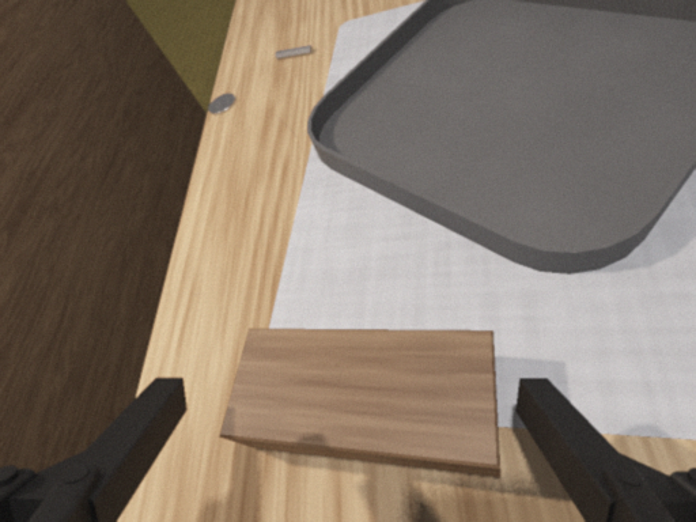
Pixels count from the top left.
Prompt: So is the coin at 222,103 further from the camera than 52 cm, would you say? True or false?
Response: False

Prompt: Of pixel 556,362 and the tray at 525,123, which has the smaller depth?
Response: Pixel 556,362

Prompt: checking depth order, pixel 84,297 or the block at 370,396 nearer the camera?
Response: The block at 370,396

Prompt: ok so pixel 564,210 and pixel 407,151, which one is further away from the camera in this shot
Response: Pixel 407,151

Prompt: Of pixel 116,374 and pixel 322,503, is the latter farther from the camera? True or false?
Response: False

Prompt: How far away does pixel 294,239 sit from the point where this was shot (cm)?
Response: 23.6 cm

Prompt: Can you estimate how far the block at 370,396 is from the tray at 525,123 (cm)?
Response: 17.2 cm

